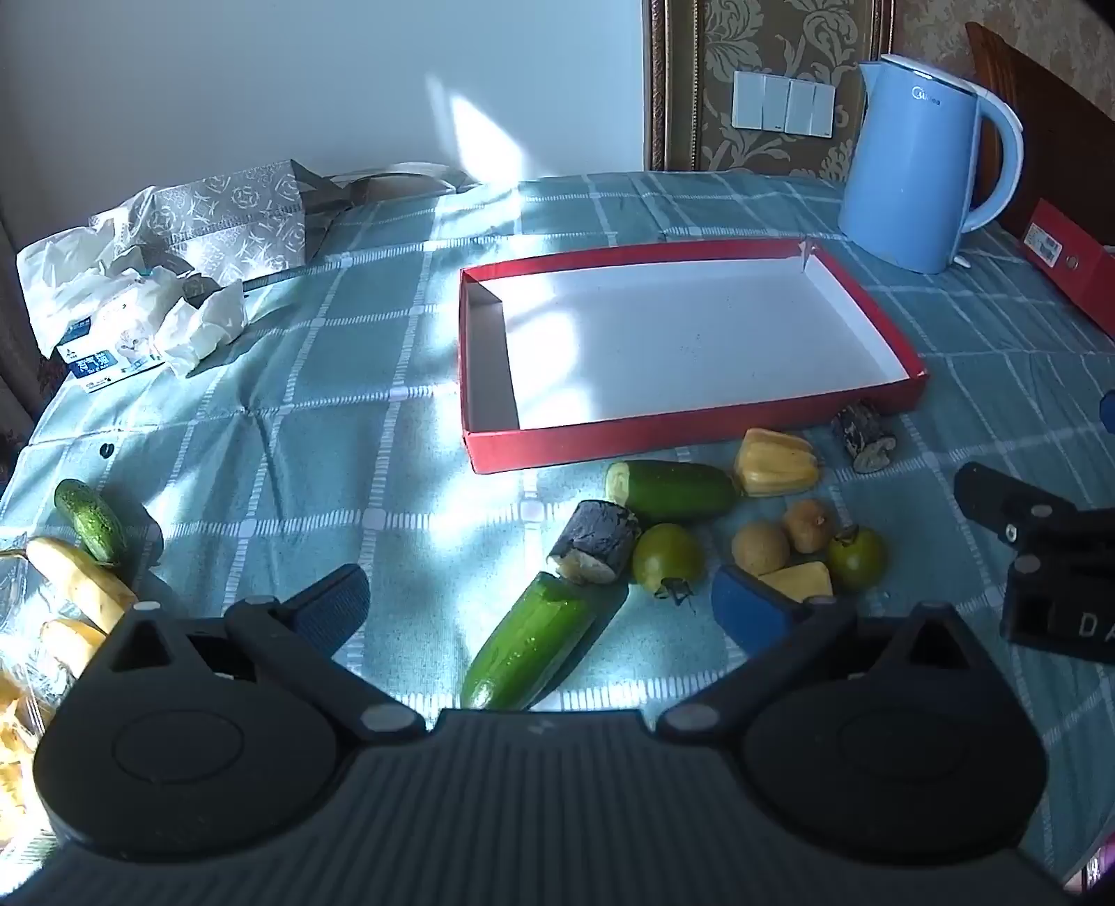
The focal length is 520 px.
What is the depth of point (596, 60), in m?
0.594
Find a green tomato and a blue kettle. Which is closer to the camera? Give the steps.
Green tomato: pixel (667, 561), depth ≈ 22.8 cm
Blue kettle: pixel (907, 209), depth ≈ 40.8 cm
Depths: 22.8 < 40.8
Closer: green tomato
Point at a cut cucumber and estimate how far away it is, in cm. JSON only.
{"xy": [656, 488], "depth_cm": 25.0}
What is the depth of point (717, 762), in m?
0.050
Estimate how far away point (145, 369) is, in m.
0.408
